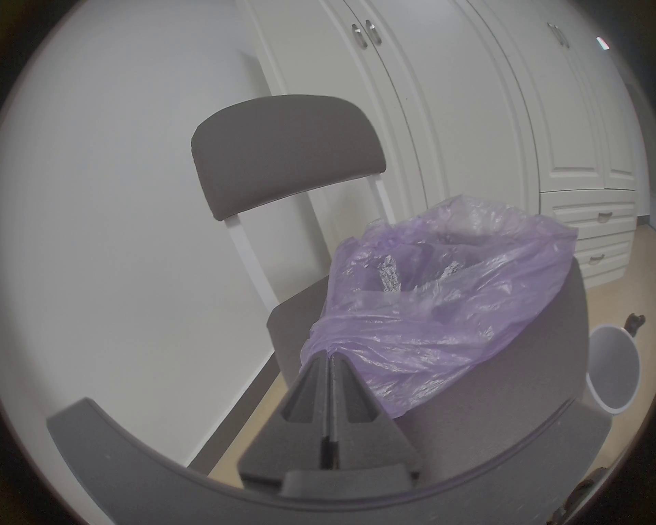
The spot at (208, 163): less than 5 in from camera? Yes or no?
No.
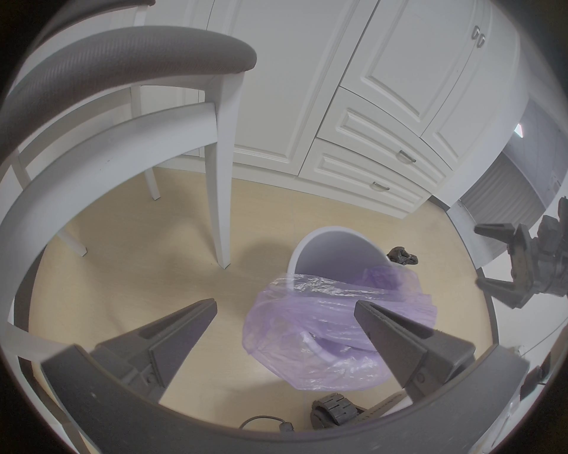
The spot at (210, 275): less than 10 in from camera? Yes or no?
No.
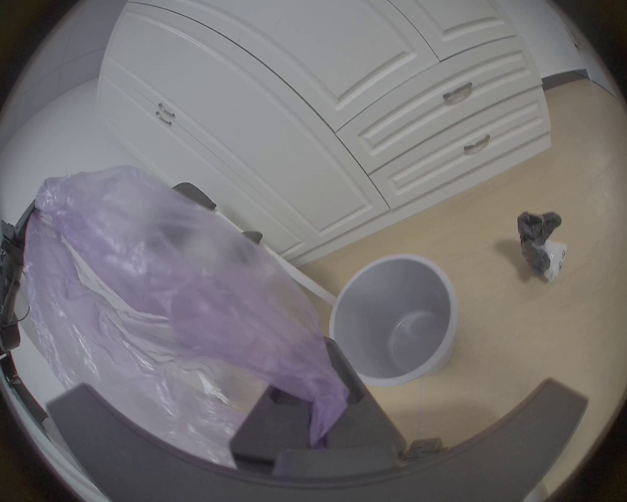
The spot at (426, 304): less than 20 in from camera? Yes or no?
Yes.
